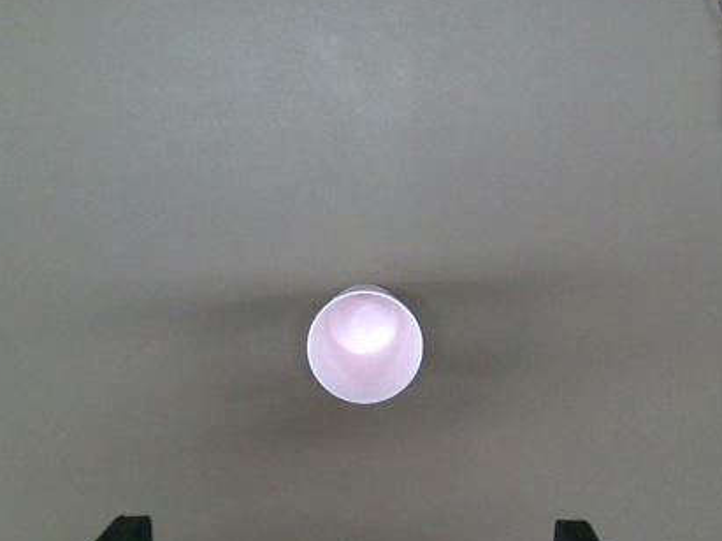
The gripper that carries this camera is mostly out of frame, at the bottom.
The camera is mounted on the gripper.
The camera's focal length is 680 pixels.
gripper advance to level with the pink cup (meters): 0.362
